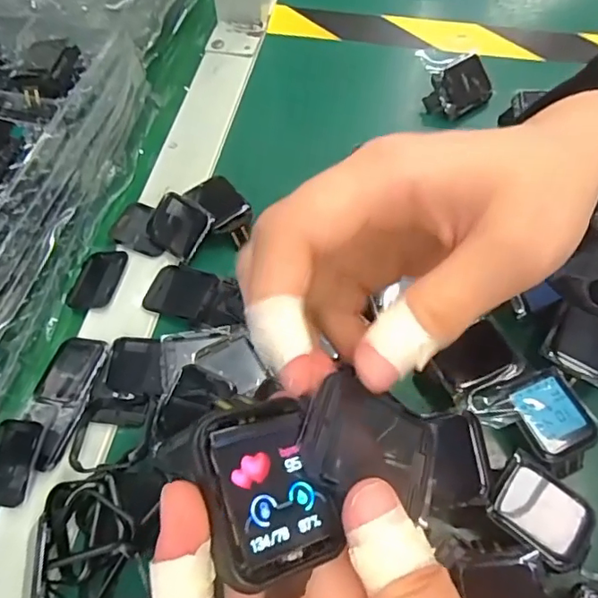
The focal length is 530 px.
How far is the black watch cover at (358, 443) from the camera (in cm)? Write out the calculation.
Edges: (306, 410), (428, 496)
Actual size ≈ 4.3 cm
Apparent size = √((428 − 306)² + (496 − 410)²) = 149 px
Depth = focal length × actual size ÷ apparent size = 530 × 4.3 ÷ 149 = 15.3 cm
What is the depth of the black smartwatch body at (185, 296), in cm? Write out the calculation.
Edges: (151, 283), (210, 301)
Actual size ≈ 3.5 cm
Apparent size = √((210 − 151)² + (301 − 283)²) = 62 px
Depth = focal length × actual size ÷ apparent size = 530 × 3.5 ÷ 62 = 29.9 cm
